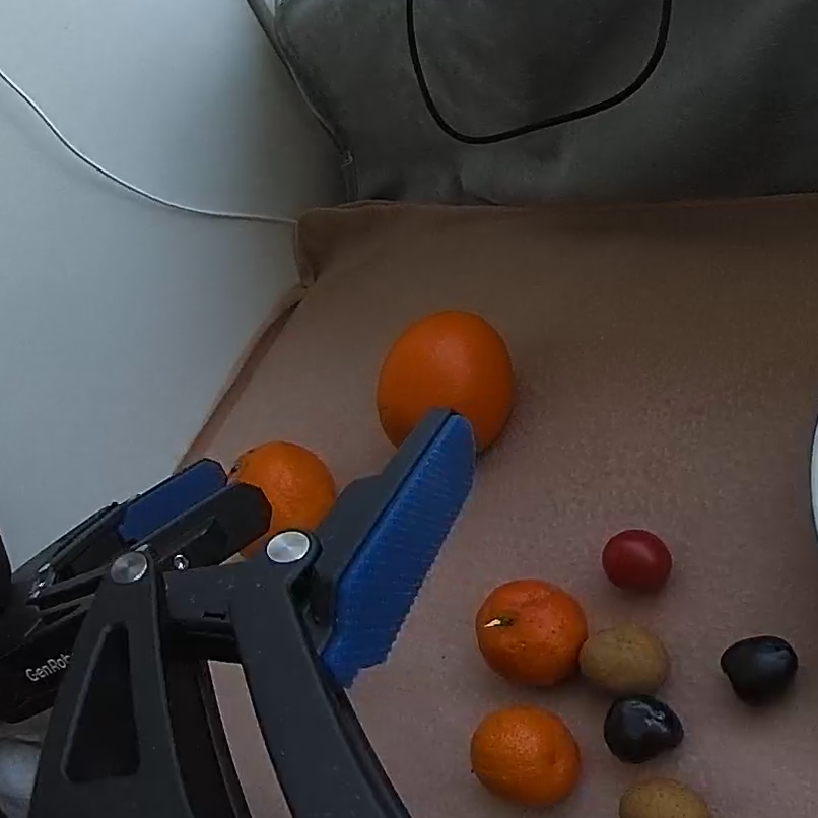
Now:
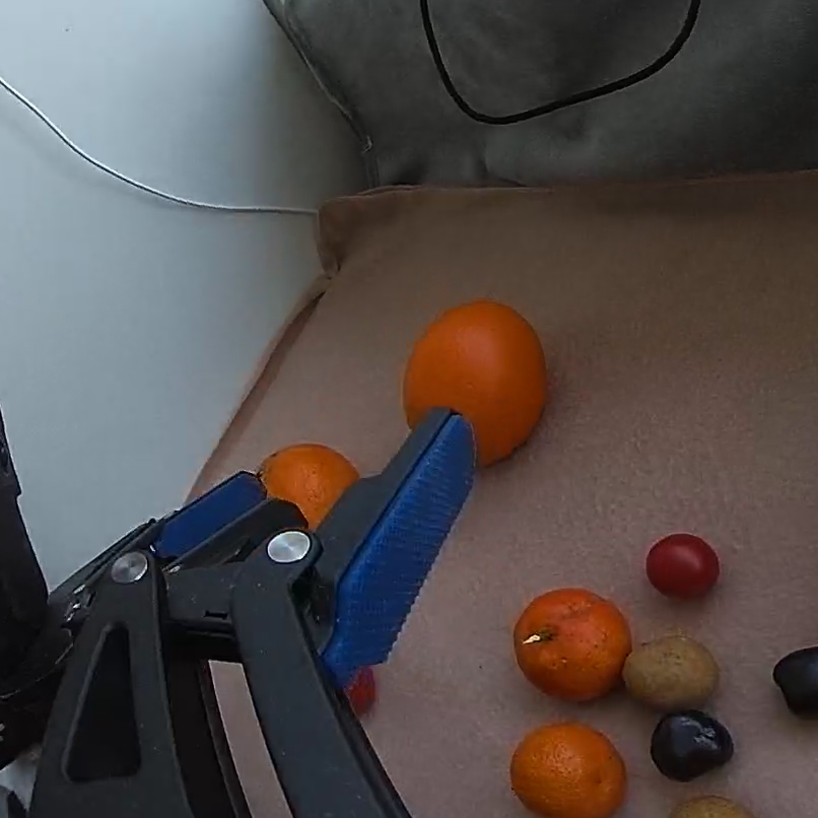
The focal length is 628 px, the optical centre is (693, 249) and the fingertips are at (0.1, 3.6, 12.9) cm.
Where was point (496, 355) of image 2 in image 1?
[467, 362]
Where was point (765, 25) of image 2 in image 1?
[728, 59]
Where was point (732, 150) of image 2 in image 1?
[692, 176]
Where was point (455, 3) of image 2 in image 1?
[439, 27]
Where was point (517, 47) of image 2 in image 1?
[495, 72]
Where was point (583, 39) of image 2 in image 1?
[558, 66]
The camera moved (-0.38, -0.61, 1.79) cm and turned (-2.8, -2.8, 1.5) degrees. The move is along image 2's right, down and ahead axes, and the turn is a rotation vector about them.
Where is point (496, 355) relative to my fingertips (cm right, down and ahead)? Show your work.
Same point in image 1: (467, 362)
Lens distortion: too large to triangulate
Depth by eye ~ 25.4 cm
Right of the camera ~ -8.3 cm
Down from the camera ~ 4.5 cm
From the fingertips = (right, down, depth) - fingertips = (-8.3, 4.5, 25.4) - (0.1, 3.6, 12.9) = (-8.4, 0.9, 12.5) cm
Between the fingers? no
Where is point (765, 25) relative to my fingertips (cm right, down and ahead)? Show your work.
Same point in image 1: (728, 59)
Lens distortion: too large to triangulate
Depth by eye ~ 24.0 cm
Right of the camera ~ 2.9 cm
Down from the camera ~ -9.0 cm
From the fingertips = (right, down, depth) - fingertips = (2.9, -9.0, 24.0) - (0.1, 3.6, 12.9) = (2.8, -12.6, 11.1) cm
Between the fingers? no
